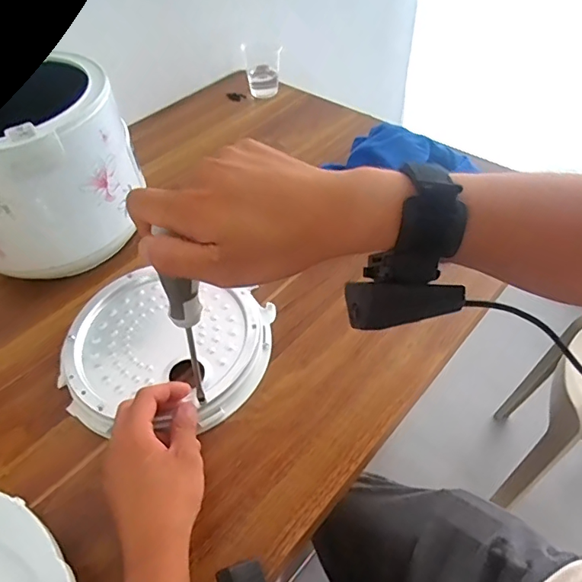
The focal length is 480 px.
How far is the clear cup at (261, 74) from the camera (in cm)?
84.7
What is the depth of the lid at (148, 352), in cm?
46.0
